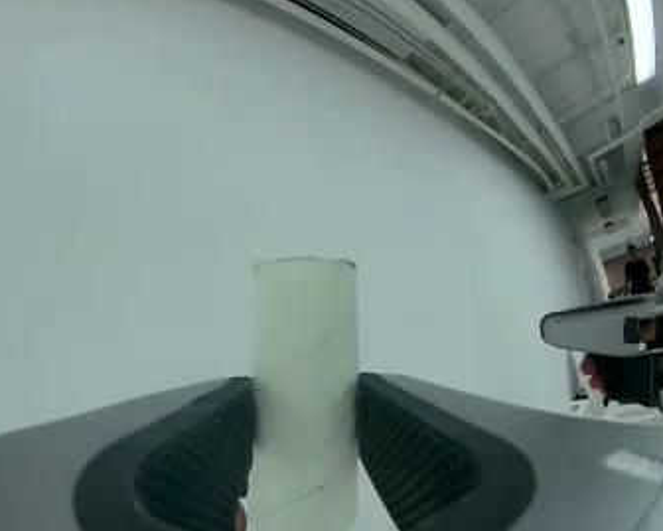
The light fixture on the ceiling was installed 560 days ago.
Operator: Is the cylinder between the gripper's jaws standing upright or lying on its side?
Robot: It is upright.
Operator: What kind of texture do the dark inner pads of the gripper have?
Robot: A grid-like mesh
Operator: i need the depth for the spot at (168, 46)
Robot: The depth is 61.7 cm.
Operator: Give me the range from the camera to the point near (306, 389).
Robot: 10.5 cm, roughly.
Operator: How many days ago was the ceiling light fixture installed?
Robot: 560 days
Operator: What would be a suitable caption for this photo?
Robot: A gripper holds a pale cylinder in front of a plain white wall.
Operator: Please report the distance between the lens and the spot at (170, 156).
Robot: I'd say 56.7 cm.
